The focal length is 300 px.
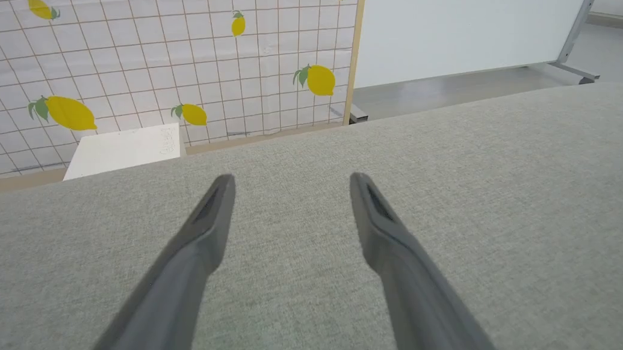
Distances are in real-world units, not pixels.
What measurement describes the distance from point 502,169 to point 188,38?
0.612 meters

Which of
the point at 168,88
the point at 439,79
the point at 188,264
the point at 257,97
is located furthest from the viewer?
the point at 439,79

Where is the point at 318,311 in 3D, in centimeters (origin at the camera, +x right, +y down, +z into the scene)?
(0.3, 6.2, 13.7)

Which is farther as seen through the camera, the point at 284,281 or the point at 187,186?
the point at 187,186

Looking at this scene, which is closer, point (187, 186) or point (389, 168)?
point (187, 186)

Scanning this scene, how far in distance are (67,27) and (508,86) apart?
60.85 inches

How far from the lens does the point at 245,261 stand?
0.155 metres

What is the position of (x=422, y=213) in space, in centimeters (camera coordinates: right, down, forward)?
(6.9, 2.4, 19.2)

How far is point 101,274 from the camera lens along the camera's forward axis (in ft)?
0.475

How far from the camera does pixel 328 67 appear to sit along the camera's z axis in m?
0.760

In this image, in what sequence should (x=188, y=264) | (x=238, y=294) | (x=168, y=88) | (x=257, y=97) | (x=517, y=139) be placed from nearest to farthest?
(x=188, y=264) → (x=238, y=294) → (x=517, y=139) → (x=168, y=88) → (x=257, y=97)

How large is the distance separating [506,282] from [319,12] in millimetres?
674

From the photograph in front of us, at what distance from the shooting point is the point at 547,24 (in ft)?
4.068

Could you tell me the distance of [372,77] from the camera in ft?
3.509

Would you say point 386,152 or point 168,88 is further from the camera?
point 168,88

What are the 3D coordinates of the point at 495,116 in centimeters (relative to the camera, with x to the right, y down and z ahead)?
(19.1, -6.2, 31.9)

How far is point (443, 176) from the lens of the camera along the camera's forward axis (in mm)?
225

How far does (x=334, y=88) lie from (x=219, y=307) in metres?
0.743

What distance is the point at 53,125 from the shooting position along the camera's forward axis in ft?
1.901

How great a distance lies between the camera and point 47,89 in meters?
0.535

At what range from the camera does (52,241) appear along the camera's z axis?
0.526ft

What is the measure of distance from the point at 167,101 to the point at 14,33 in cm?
29.8

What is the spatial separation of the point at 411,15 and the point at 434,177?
3.122 feet
